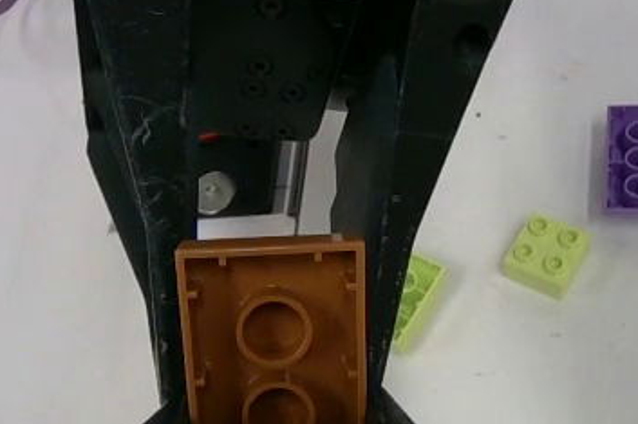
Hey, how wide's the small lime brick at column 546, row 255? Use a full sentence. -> Measured across, the small lime brick at column 546, row 255 comes to 3.3 centimetres.
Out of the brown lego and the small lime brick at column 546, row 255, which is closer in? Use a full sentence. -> Checking the brown lego against the small lime brick at column 546, row 255, the one with less depth is the brown lego.
